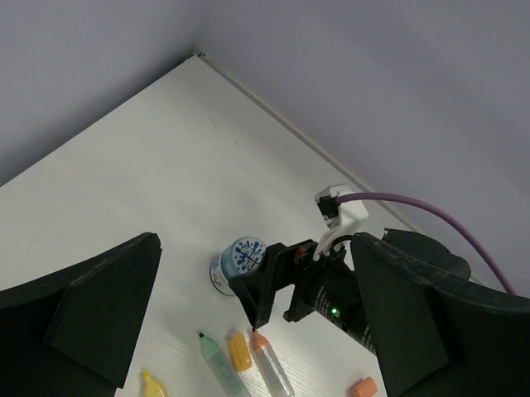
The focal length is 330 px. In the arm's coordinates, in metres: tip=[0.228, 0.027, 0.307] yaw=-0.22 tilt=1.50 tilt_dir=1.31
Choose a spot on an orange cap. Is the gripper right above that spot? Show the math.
Orange cap: at (260, 341)
Where the gripper would land: (132, 348)
Error right in the picture ≈ 0.159 m
Error up in the picture ≈ 0.022 m
Picture right, in the arm's axes = (cos(yaw), sin(yaw)) = (cos(-0.22), sin(-0.22)) = (0.976, -0.218)
Picture up, in the arm's axes = (-sin(yaw), cos(yaw)) = (0.218, 0.976)
Move = error right × picture right + error up × picture up = 0.159 × (0.976, -0.218) + 0.022 × (0.218, 0.976) = (0.160, -0.013) m
Target = tip + move = (0.228, 0.027) + (0.160, -0.013) = (0.388, 0.014) m
Distance to move = √(0.160² + (-0.013)²) = 0.161 m
Lined up (within 0.02 m)? 0.161 ≥ 0.02, so no
